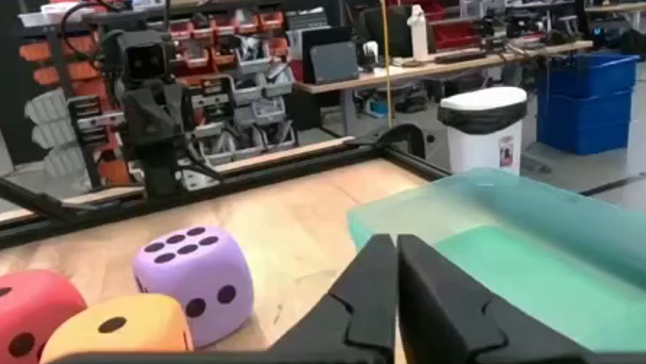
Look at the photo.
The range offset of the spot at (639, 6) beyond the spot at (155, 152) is 4.4 meters.
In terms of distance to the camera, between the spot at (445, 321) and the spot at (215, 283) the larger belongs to the spot at (215, 283).
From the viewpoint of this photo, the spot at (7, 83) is 4.6 meters away.
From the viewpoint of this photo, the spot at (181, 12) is 2.6 meters away.
